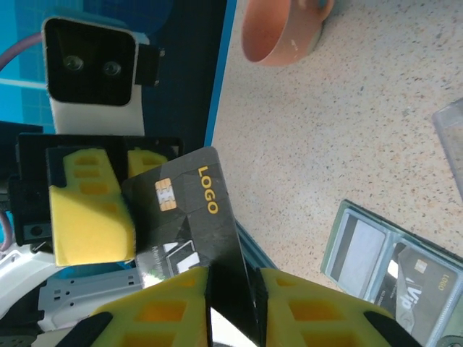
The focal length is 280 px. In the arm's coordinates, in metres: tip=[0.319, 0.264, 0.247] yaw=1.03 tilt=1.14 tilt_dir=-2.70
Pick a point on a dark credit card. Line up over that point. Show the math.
Dark credit card: pixel (417, 285)
Spot straight below the gripper: (236, 281)
Error right in the picture ≈ -0.071 m, after correcting for the viewing angle (in raw pixels, the point is right of the landing spot)
Error up in the picture ≈ -0.058 m
Picture right, in the arm's axes = (cos(yaw), sin(yaw)) = (cos(1.03), sin(1.03)) = (0.515, 0.857)
Picture up, in the arm's axes = (-sin(yaw), cos(yaw)) = (-0.857, 0.515)
Move = error right · picture right + error up · picture up = -0.071 · (0.515, 0.857) + (-0.058) · (-0.857, 0.515) = (0.013, -0.091) m
Target = tip + move = (0.319, 0.264) + (0.013, -0.091) = (0.332, 0.173) m
Length of the move = √(0.013² + (-0.091)²) = 0.092 m
Lined up before the move (within 0.02 m)? 0.092 ≥ 0.02, so no
